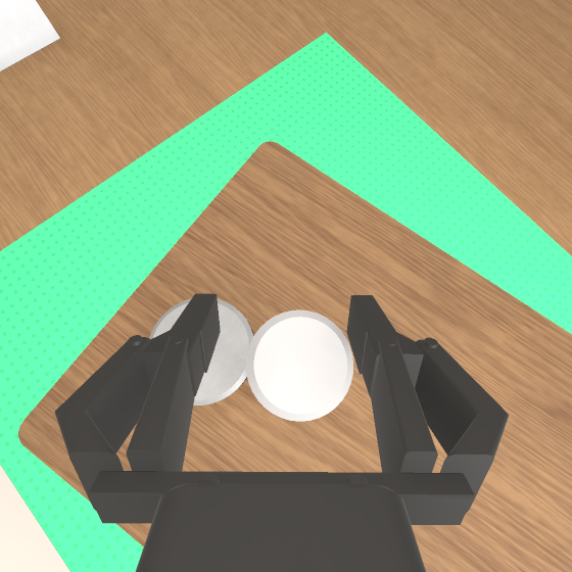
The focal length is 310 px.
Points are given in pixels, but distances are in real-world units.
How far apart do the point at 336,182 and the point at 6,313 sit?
334 mm

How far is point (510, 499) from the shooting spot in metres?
0.261

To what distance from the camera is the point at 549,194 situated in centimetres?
126.4

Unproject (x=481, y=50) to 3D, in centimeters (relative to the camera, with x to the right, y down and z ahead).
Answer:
(90.1, -108.4, 142.1)

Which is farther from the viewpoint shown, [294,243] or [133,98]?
[133,98]

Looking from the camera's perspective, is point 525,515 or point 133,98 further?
point 133,98

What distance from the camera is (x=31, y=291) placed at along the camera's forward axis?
0.282 meters

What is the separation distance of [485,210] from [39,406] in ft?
1.505

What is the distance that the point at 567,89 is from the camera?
1394mm

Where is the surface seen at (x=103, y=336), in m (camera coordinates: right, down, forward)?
(-0.162, 0.045, 0.275)

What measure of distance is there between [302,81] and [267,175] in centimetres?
12.8

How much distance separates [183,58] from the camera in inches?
52.37

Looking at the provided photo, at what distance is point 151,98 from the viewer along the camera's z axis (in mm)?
1277

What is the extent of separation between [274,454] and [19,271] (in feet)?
0.933

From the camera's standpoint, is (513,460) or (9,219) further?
(9,219)

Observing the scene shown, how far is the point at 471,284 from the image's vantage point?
0.303 m

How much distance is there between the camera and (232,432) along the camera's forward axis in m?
0.262

